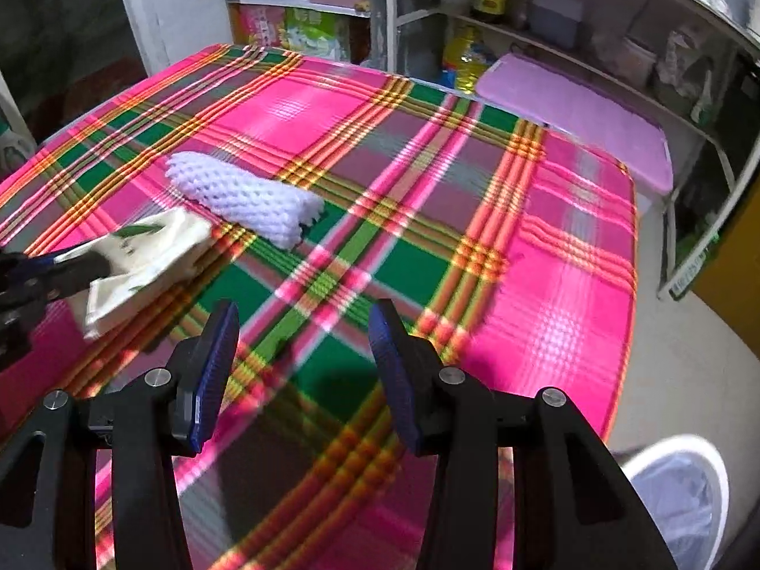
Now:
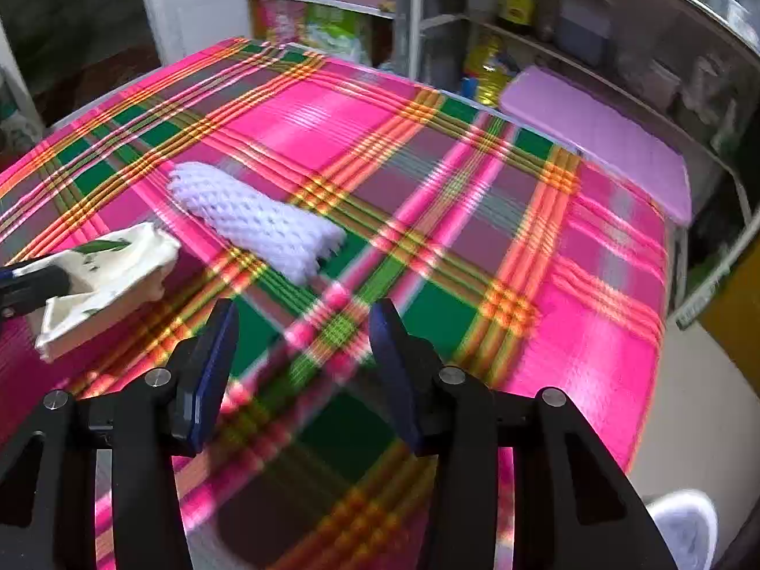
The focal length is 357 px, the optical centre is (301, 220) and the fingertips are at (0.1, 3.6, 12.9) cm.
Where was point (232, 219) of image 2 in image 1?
[224, 196]
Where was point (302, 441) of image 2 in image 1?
[295, 384]
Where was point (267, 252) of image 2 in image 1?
[255, 221]
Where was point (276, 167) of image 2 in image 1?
[261, 154]
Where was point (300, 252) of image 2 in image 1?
[284, 218]
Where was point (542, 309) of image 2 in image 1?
[511, 258]
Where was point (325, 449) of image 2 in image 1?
[317, 391]
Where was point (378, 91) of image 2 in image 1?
[352, 82]
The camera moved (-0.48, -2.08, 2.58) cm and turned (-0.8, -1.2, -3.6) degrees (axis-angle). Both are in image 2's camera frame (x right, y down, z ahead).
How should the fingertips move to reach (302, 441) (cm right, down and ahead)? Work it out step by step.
Match in image 1: (295, 384)
Lens distortion: too large to triangulate
Estimated depth ≈ 13.7 cm
Right of the camera ≈ 0.1 cm
Down from the camera ≈ 9.8 cm
From the fingertips = (right, down, depth) − fingertips = (0.1, 9.8, 13.7) − (0.1, 3.6, 12.9) = (0.0, 6.2, 0.8) cm
Between the fingers? no
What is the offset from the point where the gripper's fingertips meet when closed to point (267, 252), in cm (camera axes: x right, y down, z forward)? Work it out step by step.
Match in image 1: (255, 221)
Lens distortion: small
With the camera's turn undone = (255, 221) rotated by (0.8, 1.2, 3.6) degrees = (263, 213)
Parallax in y = 213 − 252 = -39 px
Pixels from centre = 213 − 220 = -7 px
Depth = (focal length × move down − pixels from centre × move ahead) ÷ parallax = (357 × (-2.08) − (-7) × 2.58) ÷ (-39) = (-742.56 − (-18.06)) ÷ (-39) = -724.5 ÷ (-39) = 18.6 cm
Right of the camera = (x − centre x) × depth ÷ focal length = (267 − 301) × 18.6 ÷ 357 = -1.8 cm
Down from the camera = (y − centre y) × depth ÷ focal length = (252 − 220) × 18.6 ÷ 357 = 1.7 cm
From the fingertips = (right, down, depth) − fingertips = (-1.8, 1.7, 18.6) − (0.1, 3.6, 12.9) = (-1.9, -1.9, 5.7) cm
Between the fingers? no
